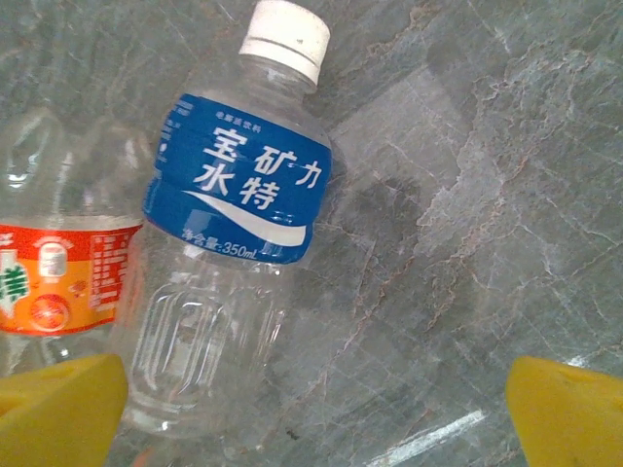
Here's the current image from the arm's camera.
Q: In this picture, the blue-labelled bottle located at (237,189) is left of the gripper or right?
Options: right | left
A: left
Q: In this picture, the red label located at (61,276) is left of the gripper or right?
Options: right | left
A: left
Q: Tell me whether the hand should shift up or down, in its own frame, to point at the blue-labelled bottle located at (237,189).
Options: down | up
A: up
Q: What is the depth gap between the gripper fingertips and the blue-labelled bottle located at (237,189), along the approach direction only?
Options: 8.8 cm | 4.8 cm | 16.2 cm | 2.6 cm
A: 4.8 cm
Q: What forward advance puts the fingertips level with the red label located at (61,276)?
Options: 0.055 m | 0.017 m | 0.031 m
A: 0.055 m
